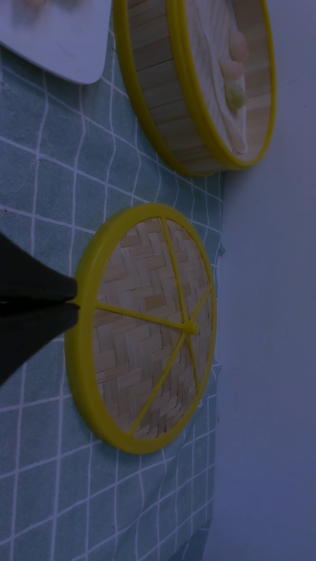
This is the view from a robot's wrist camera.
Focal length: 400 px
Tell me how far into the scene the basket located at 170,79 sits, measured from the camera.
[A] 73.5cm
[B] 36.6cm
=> B
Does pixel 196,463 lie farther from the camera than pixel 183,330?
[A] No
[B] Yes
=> B
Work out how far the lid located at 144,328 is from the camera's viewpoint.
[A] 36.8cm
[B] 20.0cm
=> A
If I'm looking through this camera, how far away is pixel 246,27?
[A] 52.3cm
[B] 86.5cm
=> A
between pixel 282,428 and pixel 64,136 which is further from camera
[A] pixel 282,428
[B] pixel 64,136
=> A
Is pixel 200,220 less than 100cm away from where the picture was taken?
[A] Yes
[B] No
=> A
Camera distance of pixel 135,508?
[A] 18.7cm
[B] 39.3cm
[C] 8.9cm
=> B
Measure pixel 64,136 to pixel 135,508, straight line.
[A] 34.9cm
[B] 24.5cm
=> A
